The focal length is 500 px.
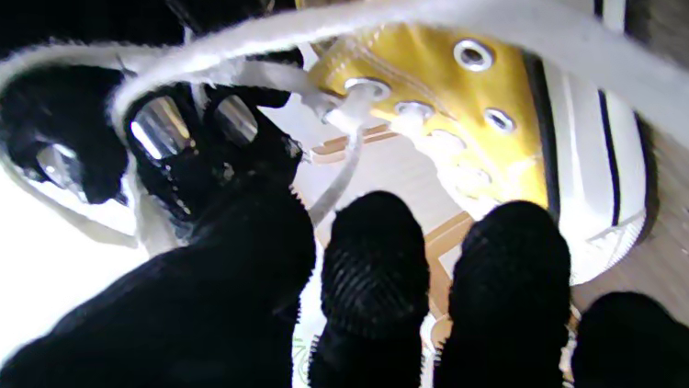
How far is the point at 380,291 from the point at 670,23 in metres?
0.083

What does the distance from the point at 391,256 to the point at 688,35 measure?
0.076 metres

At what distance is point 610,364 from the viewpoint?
0.085 m

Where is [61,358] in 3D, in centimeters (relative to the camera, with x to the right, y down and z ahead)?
(-3.6, 2.1, 6.2)

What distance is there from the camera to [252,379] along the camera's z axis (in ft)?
0.229

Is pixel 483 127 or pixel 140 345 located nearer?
pixel 140 345

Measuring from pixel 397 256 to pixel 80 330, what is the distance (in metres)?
0.054

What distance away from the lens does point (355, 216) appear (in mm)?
99

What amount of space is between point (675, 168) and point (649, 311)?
0.210 feet

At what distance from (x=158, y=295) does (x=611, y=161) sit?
0.404 feet

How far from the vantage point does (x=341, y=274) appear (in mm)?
94

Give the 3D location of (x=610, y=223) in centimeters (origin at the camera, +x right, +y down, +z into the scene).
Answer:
(8.3, 1.0, 15.5)

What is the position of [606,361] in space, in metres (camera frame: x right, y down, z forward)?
(0.046, 0.029, 0.085)

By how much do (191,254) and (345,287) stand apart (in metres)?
0.030

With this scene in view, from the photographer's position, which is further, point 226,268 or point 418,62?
point 418,62

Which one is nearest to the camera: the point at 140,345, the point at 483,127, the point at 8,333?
the point at 140,345

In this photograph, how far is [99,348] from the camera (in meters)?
0.063

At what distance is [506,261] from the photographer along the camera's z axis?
8.9 cm

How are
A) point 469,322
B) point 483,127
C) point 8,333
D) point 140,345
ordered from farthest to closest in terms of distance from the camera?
1. point 8,333
2. point 483,127
3. point 469,322
4. point 140,345

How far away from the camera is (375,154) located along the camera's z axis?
0.537m

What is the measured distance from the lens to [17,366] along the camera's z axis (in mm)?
63

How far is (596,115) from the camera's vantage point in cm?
12.7
